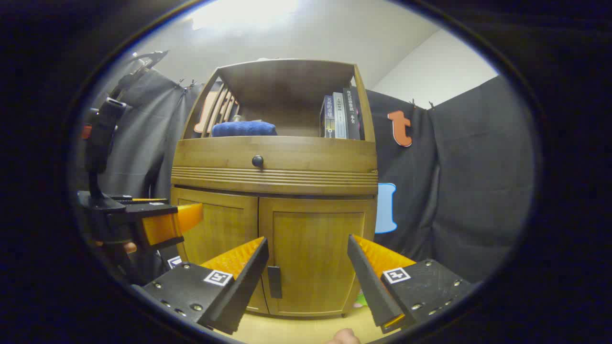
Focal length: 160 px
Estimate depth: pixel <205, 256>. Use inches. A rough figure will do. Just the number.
11
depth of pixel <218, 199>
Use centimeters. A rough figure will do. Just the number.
30
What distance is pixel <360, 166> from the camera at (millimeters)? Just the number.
313
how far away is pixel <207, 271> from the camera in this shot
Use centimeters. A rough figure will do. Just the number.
6
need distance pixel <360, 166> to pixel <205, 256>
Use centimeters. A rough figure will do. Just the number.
46
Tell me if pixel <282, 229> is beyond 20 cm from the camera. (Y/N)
Y.
